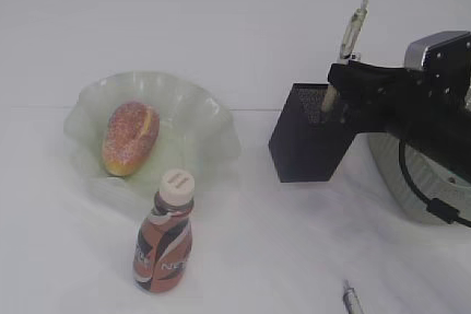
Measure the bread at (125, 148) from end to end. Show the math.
Real size: about 9.6 cm
Endpoints: (117, 175), (141, 103)
Apparent size = sqrt((141 - 117)^2 + (175 - 103)^2) = 76 px
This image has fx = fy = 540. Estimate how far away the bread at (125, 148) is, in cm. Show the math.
Distance from the camera = focal length * real size / apparent size = 540 * 9.6 / 76 = 68.2 cm
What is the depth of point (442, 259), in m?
0.678
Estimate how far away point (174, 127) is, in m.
0.745
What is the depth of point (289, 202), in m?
0.699
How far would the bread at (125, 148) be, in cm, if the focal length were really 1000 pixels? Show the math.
Distance from the camera = focal length * real size / apparent size = 1000 * 9.6 / 76 = 126.3 cm
